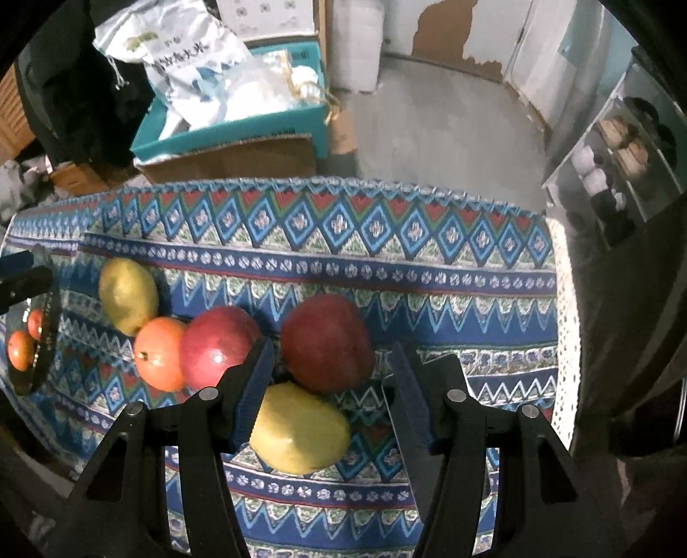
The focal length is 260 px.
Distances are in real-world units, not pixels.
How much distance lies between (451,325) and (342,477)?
0.550ft

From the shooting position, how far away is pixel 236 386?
8.1cm

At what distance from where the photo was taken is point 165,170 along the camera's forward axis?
39.0 centimetres

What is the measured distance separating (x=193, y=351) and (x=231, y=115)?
1.235 feet

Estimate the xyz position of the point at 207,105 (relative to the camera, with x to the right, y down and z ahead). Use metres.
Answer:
(-0.223, -0.308, 0.362)

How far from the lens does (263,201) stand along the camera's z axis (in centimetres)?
24.2

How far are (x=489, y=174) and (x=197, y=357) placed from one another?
95.2 cm

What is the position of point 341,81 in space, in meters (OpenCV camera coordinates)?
(0.037, -0.766, 0.828)

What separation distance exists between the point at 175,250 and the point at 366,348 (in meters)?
0.216

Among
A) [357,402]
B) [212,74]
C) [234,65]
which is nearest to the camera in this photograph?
[357,402]

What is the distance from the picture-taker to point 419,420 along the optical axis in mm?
74

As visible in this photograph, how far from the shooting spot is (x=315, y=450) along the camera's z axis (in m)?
0.148

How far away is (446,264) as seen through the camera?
0.233 metres

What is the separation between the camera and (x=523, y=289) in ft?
0.712

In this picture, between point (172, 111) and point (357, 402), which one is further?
point (172, 111)

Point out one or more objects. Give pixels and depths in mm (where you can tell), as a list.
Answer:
- glass plate (52,326)
- yellow mango (301,429): 151 mm
- darker apple (326,344): 163 mm

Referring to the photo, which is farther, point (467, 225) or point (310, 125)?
point (310, 125)

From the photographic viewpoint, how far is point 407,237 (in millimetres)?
235
